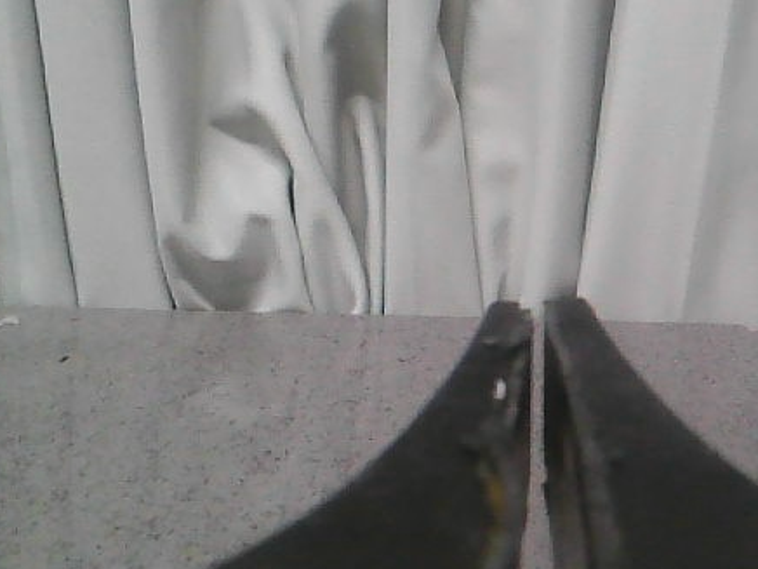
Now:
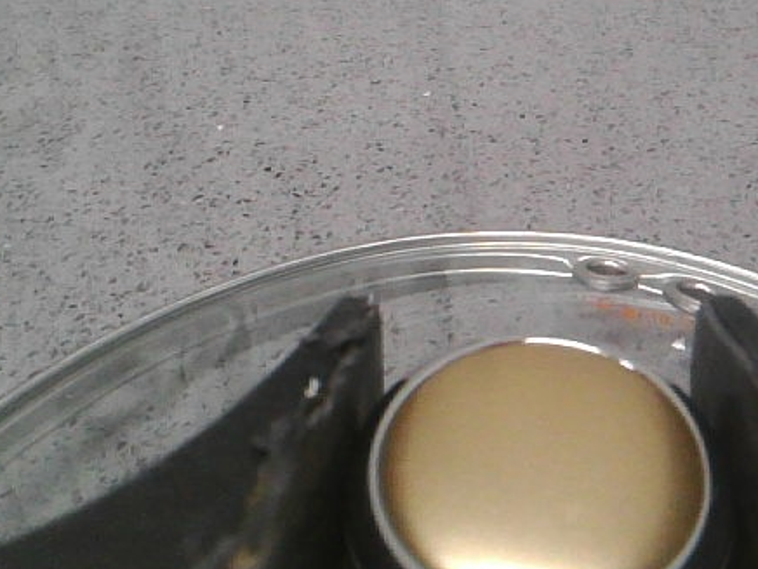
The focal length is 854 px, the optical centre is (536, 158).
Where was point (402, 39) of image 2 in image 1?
hidden
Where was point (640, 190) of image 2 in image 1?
hidden
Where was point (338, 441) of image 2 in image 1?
on the gripper
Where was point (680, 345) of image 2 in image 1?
out of view
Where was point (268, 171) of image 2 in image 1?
hidden
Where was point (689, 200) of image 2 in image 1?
hidden
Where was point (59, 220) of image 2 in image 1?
hidden
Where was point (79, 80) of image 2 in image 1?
[352, 420]
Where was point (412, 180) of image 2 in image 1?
hidden
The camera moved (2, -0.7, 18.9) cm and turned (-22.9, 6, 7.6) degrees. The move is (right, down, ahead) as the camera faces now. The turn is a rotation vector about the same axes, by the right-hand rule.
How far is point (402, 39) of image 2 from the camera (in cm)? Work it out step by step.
Same point in image 1: hidden, so can't triangulate
Depth ≈ 35.9 cm
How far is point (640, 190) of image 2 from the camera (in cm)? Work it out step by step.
Same point in image 1: hidden, so can't triangulate
Depth ≈ 27.0 cm
